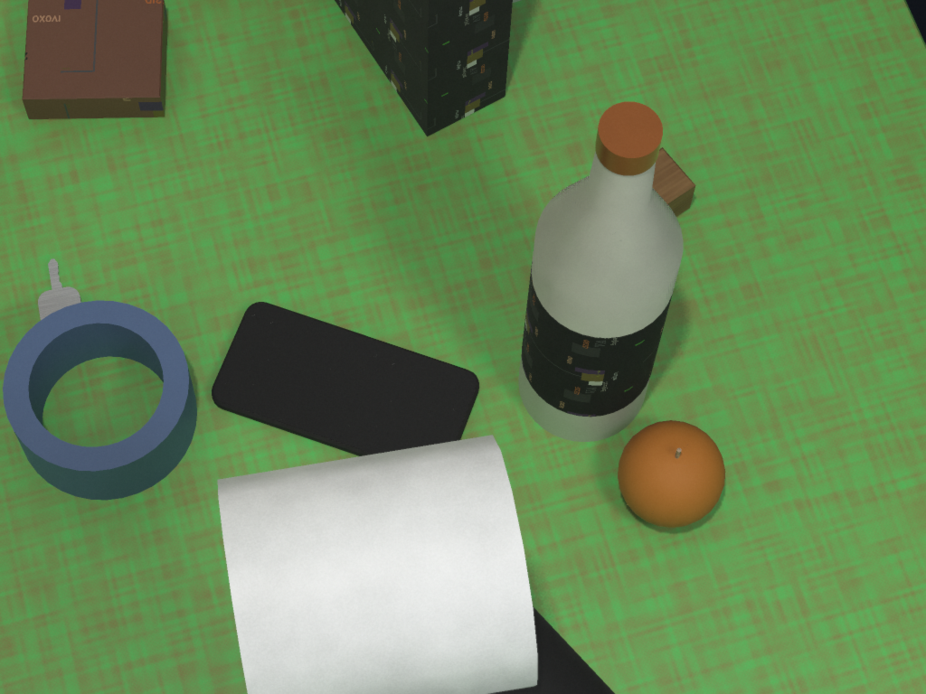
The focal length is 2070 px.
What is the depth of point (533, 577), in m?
1.182
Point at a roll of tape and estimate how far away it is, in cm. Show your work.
Pixel: (80, 344)
Edge pixels: (58, 310), (147, 488)
Span in pixels = sqrt((147 - 58)^2 + (488 - 310)^2) = 199 px
Actual span: about 11.4 cm
Depth = focal length * actual span / span in pixels = 2070 * 11.4 / 199 = 118.6 cm
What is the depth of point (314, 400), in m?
1.214
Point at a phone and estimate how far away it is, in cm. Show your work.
Pixel: (340, 385)
Edge pixels: (228, 351), (463, 429)
Span in pixels = sqrt((463 - 228)^2 + (429 - 351)^2) = 248 px
Actual span: about 14.7 cm
Depth = focal length * actual span / span in pixels = 2070 * 14.7 / 248 = 122.7 cm
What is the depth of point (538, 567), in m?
1.184
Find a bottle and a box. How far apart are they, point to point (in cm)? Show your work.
Bottle: at (600, 286), depth: about 103.6 cm
Box: at (95, 59), depth: about 128.4 cm
Gap in the image plane: about 33.1 cm
Depth gap = 128.4 - 103.6 = 24.8 cm
Straight-line distance = sqrt(gap in the image plane^2 + depth gap^2) = sqrt(33.1^2 + 24.8^2) = 41.4 cm
